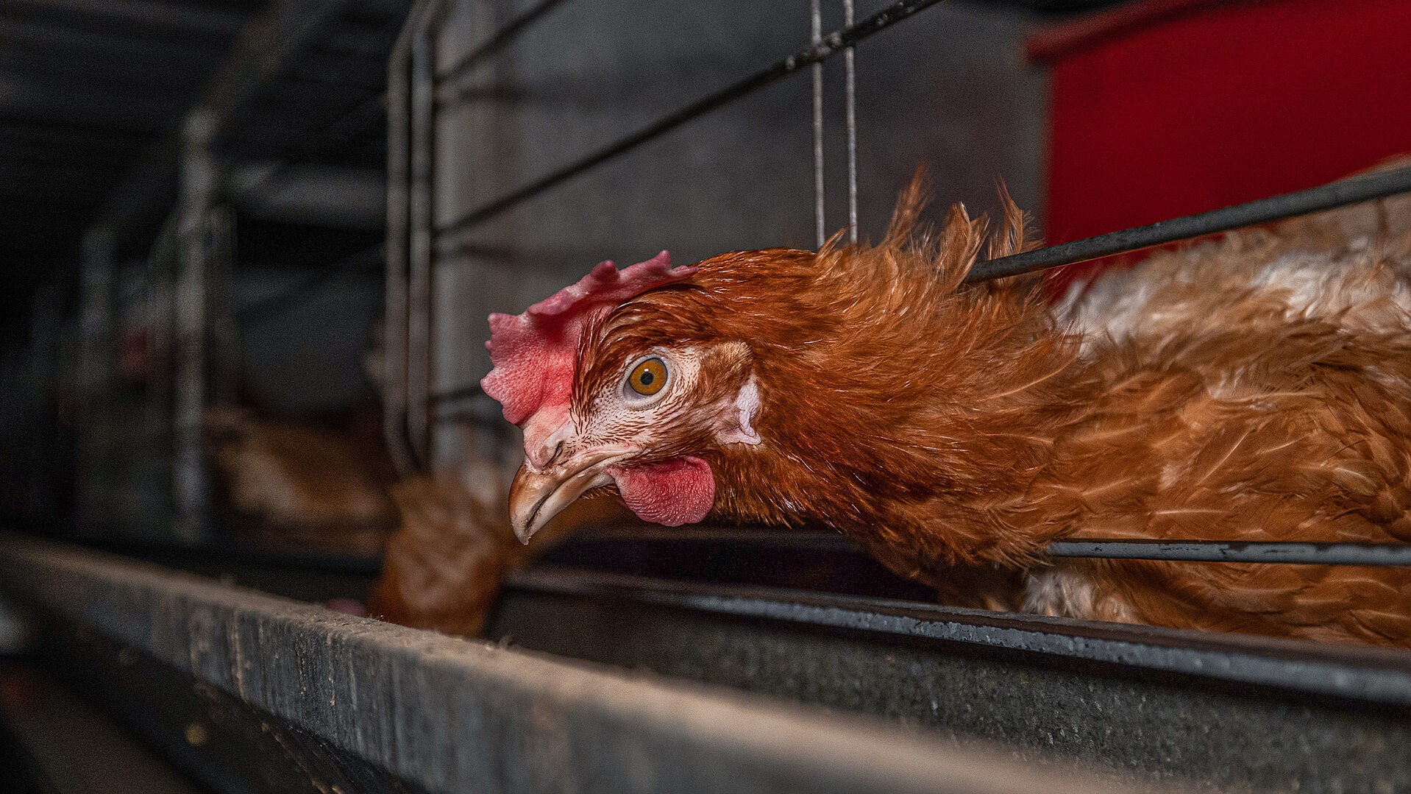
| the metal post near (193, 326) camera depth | 108.8 centimeters |
